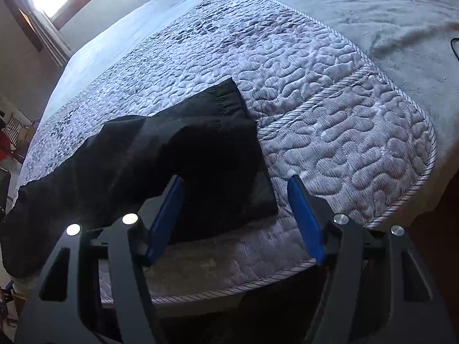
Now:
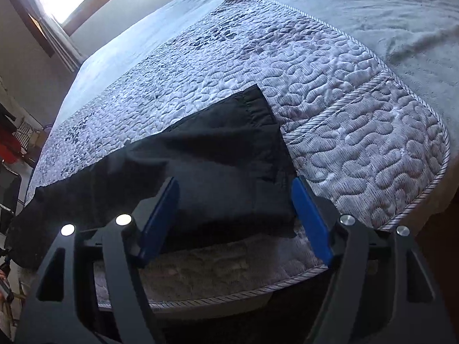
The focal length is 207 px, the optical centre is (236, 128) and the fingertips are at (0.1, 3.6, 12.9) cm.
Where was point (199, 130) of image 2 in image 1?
[171, 125]
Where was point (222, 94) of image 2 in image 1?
[198, 88]
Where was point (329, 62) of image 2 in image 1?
[308, 55]
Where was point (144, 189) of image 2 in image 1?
[125, 184]
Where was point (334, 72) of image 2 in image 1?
[313, 66]
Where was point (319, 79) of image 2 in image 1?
[297, 73]
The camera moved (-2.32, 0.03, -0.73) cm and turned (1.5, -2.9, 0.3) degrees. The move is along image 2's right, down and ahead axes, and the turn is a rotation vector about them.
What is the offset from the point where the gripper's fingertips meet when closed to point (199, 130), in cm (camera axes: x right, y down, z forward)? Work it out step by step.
Same point in image 1: (171, 125)
Lens distortion: too large to triangulate
Depth by eye ~ 29.4 cm
Right of the camera = (x - centre x) * depth / focal length = (199 - 236) * 29.4 / 207 = -5.3 cm
Down from the camera = (y - centre y) * depth / focal length = (130 - 128) * 29.4 / 207 = 0.3 cm
Offset = (right, down, depth) - fingertips = (-5.3, 0.3, 29.4) - (0.1, 3.6, 12.9) = (-5.4, -3.3, 16.5) cm
Between the fingers? no
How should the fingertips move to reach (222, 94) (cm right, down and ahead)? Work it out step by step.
Same point in image 1: (198, 88)
Lens distortion: too large to triangulate
Depth by eye ~ 34.9 cm
Right of the camera = (x - centre x) * depth / focal length = (222 - 236) * 34.9 / 207 = -2.4 cm
Down from the camera = (y - centre y) * depth / focal length = (94 - 128) * 34.9 / 207 = -5.7 cm
Offset = (right, down, depth) - fingertips = (-2.4, -5.7, 34.9) - (0.1, 3.6, 12.9) = (-2.5, -9.3, 22.0) cm
Between the fingers? no
